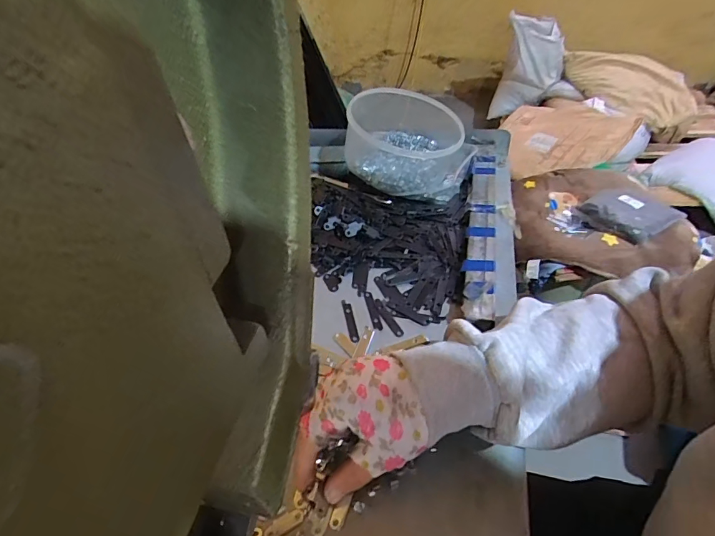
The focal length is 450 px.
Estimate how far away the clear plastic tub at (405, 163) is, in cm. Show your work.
Endpoints: (344, 149), (475, 149)
True span ≈ 17.4 cm
Span in pixels = 475 - 344 = 131 px
Depth = focal length · true span / span in pixels = 450 · 17.4 / 131 = 59.8 cm
